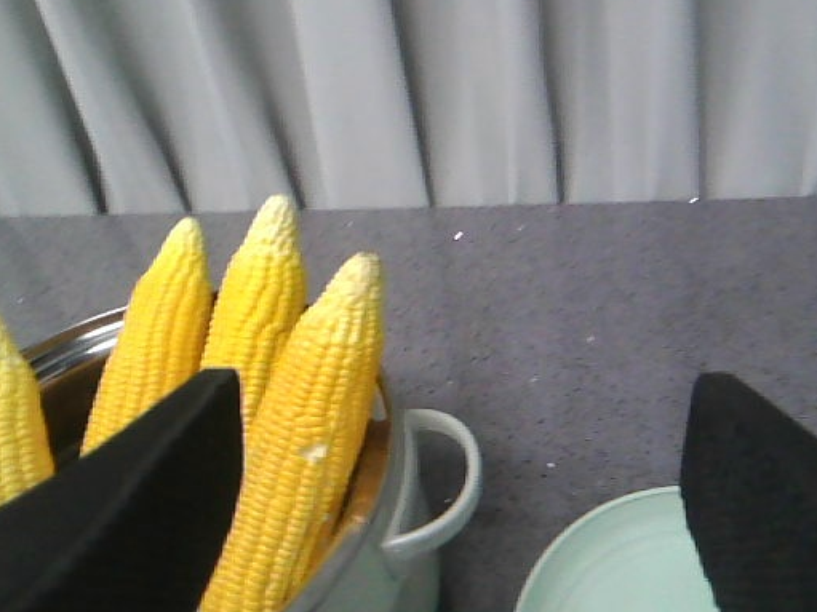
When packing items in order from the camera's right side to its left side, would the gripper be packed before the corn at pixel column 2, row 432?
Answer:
Yes.
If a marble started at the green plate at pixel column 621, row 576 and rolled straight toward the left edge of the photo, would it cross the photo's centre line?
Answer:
Yes.
